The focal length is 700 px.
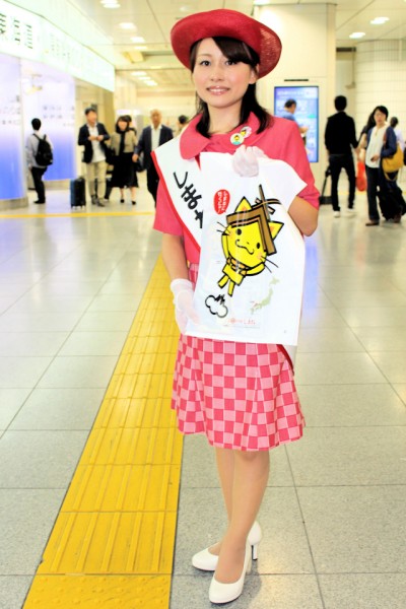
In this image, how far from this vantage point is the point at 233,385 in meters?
1.70

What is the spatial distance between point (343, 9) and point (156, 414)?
10835 mm

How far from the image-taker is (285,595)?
1.81m

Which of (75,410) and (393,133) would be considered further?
(393,133)

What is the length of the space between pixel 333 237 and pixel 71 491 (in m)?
6.28

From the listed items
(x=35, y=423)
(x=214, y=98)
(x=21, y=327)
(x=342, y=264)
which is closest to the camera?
(x=214, y=98)

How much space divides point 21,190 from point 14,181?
25cm

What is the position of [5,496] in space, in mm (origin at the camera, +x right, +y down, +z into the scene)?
(-665, 648, 2350)

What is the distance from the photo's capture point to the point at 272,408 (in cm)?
170

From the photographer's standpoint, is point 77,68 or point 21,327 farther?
point 77,68

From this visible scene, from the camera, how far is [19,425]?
2930mm

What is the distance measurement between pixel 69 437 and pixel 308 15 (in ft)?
32.4

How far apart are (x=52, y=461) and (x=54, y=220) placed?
8.03 meters

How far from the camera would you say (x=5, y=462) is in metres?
2.60

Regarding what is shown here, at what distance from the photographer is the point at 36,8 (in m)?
11.3

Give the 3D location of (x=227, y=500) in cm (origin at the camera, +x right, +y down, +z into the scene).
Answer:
(7, 53, 189)

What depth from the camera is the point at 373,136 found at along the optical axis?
8.48 m

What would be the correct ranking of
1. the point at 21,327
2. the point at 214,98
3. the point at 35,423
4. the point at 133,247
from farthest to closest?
the point at 133,247, the point at 21,327, the point at 35,423, the point at 214,98

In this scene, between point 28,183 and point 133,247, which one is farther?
point 28,183

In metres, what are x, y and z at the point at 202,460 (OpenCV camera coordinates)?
(0.00, 0.58, 2.59)

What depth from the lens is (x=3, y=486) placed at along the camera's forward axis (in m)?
2.42

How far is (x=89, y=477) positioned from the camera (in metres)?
2.46

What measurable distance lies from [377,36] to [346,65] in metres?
2.86
